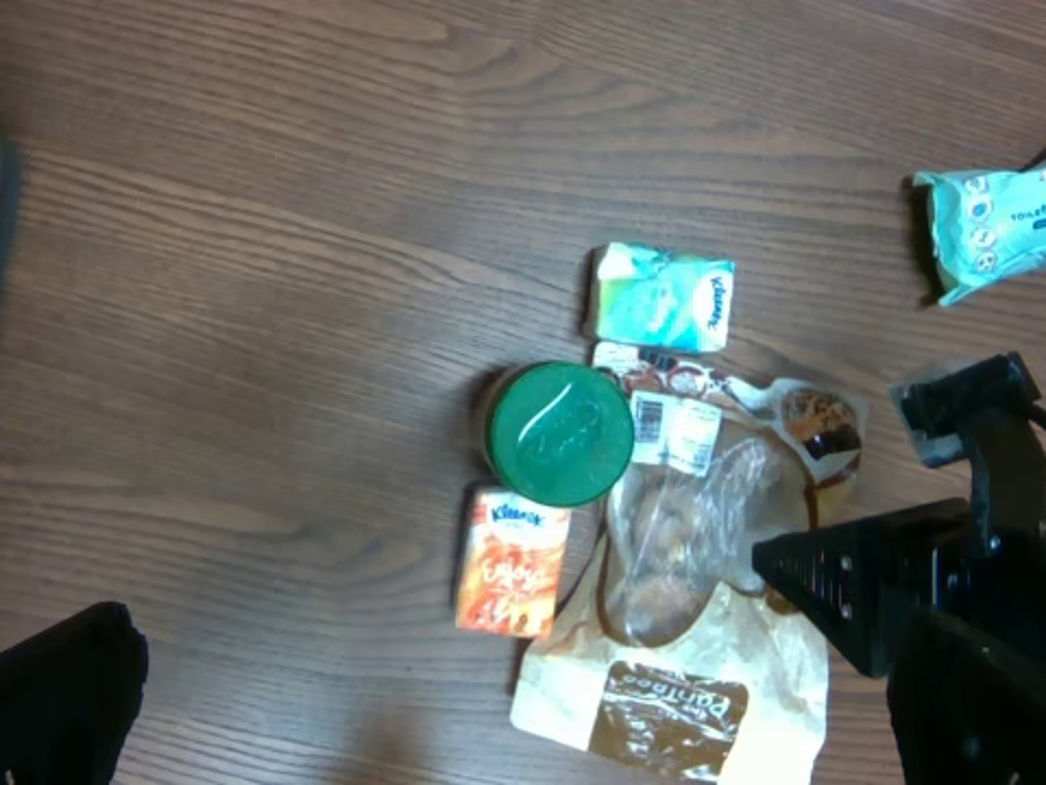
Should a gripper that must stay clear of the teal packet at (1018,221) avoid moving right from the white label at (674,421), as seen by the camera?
yes
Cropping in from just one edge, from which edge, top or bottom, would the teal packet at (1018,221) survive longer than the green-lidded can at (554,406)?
bottom
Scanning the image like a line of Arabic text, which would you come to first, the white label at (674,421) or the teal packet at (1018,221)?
the teal packet
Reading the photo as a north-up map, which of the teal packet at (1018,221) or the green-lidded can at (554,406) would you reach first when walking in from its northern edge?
the teal packet
